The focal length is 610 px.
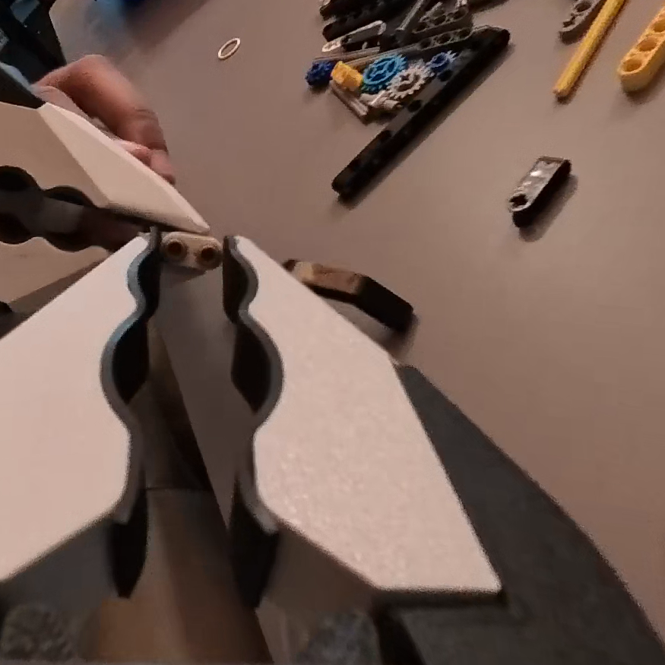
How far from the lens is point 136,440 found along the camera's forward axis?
77mm

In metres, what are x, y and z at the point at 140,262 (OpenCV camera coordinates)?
(-0.038, -0.014, 0.114)

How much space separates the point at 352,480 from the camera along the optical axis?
0.258 feet

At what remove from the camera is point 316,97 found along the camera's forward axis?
0.30m

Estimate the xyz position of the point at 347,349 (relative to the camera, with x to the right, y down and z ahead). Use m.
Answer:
(0.001, 0.002, 0.100)

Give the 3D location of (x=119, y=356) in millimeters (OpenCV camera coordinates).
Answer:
(-34, 4, 93)

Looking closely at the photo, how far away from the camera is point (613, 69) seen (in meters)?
0.23

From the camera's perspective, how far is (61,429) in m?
0.08

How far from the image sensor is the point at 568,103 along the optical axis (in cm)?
22.6

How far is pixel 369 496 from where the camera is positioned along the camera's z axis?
0.253 ft

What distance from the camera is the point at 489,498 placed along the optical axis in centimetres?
8.0

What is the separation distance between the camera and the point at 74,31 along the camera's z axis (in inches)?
22.14
